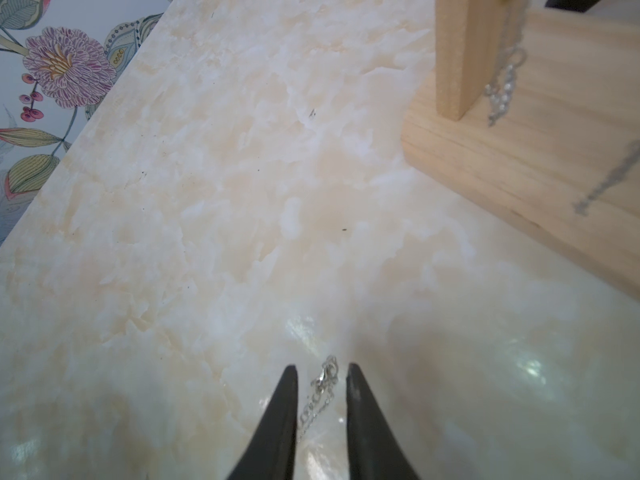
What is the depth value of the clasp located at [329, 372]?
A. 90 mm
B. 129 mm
B
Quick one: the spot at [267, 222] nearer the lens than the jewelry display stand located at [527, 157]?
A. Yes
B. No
B
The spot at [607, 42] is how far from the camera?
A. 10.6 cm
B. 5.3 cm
A
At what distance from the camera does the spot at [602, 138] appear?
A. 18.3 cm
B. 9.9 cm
B
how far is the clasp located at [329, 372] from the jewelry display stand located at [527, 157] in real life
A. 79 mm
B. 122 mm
B
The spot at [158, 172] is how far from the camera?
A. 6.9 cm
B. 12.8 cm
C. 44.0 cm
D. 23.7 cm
D
